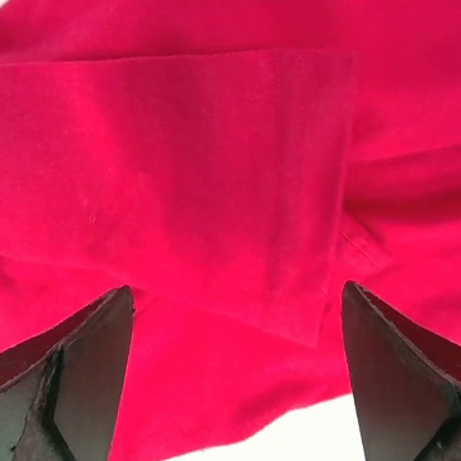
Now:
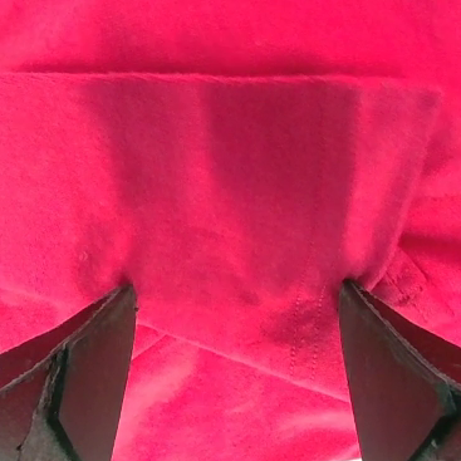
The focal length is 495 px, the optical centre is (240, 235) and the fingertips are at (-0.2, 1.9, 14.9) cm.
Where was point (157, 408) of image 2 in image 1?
[147, 367]
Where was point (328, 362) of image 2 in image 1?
[295, 310]
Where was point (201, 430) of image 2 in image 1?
[186, 384]
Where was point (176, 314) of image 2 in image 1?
[168, 274]
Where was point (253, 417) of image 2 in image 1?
[231, 368]
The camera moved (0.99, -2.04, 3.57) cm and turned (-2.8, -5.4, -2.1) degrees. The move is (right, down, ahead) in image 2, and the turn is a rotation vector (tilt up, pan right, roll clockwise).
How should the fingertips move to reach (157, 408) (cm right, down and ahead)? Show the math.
In image 1: (147, 367)
Lens distortion: small
Without the rotation = (147, 367) rotated by (2.8, 5.4, 2.1) degrees = (191, 337)
Shift in y = 337 - 408 = -71 px
Pixels from centre = 337 - 235 = 102 px
Depth = (focal length * move down - pixels from centre * move ahead) / shift = (495 * (-2.04) - 102 * 3.57) / (-71) = (-1009.8 - 364.14) / (-71) = -1373.94 / (-71) = 19.4 cm
Right of the camera = (x - centre x) * depth / focal length = (157 - 240) * 19.4 / 495 = -3.3 cm
Down from the camera = (y - centre y) * depth / focal length = (408 - 235) * 19.4 / 495 = 6.8 cm
From the fingertips = (right, down, depth) - fingertips = (-3.3, 6.8, 19.4) - (-0.2, 1.9, 14.9) = (-3.1, 4.9, 4.5) cm
Between the fingers? no
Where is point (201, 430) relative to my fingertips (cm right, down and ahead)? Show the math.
In image 1: (186, 384)
Lens distortion: small
Without the rotation = (186, 384) rotated by (2.8, 5.4, 2.1) degrees = (228, 356)
Shift in y = 356 - 430 = -74 px
Pixels from centre = 356 - 235 = 121 px
Depth = (focal length * move down - pixels from centre * move ahead) / shift = (495 * (-2.04) - 121 * 3.57) / (-74) = (-1009.8 - 431.97) / (-74) = -1441.77 / (-74) = 19.5 cm
Right of the camera = (x - centre x) * depth / focal length = (201 - 240) * 19.5 / 495 = -1.5 cm
Down from the camera = (y - centre y) * depth / focal length = (430 - 235) * 19.5 / 495 = 7.7 cm
From the fingertips = (right, down, depth) - fingertips = (-1.5, 7.7, 19.5) - (-0.2, 1.9, 14.9) = (-1.3, 5.8, 4.6) cm
Between the fingers? no
